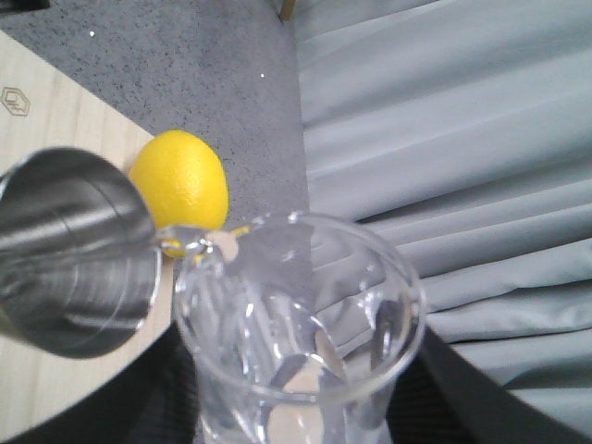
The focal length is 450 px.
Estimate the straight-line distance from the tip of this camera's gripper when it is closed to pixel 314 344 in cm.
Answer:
0.8

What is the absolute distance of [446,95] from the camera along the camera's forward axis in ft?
2.31

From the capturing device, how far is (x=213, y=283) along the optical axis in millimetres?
101

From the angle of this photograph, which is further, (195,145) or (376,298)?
(195,145)

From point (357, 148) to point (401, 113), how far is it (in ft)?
0.30

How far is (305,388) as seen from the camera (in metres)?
0.12

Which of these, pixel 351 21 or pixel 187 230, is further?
pixel 351 21

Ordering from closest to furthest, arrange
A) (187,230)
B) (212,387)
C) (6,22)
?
(212,387) < (187,230) < (6,22)

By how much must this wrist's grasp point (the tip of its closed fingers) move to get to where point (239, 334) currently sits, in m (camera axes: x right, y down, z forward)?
(-0.016, -0.001, -0.004)

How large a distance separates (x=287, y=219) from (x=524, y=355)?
48.4cm

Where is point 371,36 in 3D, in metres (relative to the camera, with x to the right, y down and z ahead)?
(0.118, -0.289, 0.749)

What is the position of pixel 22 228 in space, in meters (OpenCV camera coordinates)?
(-0.060, 0.004, 0.100)

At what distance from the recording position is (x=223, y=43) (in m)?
0.55

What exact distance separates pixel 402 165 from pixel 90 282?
583mm

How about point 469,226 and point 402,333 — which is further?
point 469,226

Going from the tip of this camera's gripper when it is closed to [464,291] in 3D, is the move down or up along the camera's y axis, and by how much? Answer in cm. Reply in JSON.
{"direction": "down", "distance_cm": 6.2}

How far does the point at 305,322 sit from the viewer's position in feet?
0.40

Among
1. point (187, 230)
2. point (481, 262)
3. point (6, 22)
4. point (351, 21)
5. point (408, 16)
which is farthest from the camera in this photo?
point (351, 21)

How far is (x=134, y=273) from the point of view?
0.380 ft

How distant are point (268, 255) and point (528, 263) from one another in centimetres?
49.7

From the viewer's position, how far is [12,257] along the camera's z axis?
0.10 m

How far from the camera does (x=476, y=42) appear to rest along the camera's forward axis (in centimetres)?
67.3

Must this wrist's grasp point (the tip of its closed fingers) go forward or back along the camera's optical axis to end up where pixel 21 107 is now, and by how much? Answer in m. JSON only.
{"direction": "forward", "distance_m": 0.137}

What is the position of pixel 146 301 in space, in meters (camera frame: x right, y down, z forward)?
(-0.038, 0.022, 0.114)

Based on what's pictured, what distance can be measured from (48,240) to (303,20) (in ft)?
2.70

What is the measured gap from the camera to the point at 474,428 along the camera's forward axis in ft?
0.21

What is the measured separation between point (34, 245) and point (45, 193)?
12 mm
